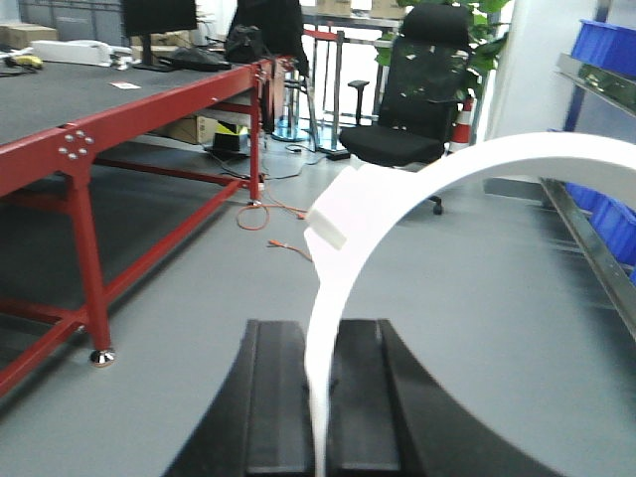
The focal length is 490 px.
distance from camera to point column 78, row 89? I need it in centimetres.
Depth: 171.3 centimetres.
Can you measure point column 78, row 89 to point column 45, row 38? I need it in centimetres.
Best guess: 115.3 centimetres.
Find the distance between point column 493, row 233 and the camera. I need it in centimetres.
It's roughly 269.7 centimetres from the lens.
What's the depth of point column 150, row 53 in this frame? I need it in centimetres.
I'd say 219.7 centimetres.
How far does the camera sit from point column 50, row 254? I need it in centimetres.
The camera is 223.9 centimetres from point column 50, row 254.
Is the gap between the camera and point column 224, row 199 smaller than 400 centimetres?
Yep
